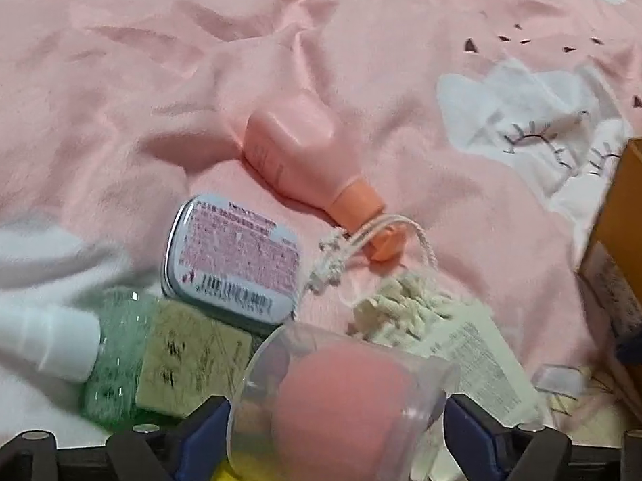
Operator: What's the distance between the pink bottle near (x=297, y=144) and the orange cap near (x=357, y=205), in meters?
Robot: around 0.044 meters
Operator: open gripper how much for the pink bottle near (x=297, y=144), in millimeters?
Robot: around 45 millimeters
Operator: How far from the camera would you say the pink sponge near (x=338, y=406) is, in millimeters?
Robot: around 131 millimeters
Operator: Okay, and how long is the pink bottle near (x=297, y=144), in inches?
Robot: around 3.3 inches
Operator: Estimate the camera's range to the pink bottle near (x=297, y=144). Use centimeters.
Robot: around 25.0 centimeters
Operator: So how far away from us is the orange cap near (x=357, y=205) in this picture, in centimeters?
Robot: around 25.6 centimeters
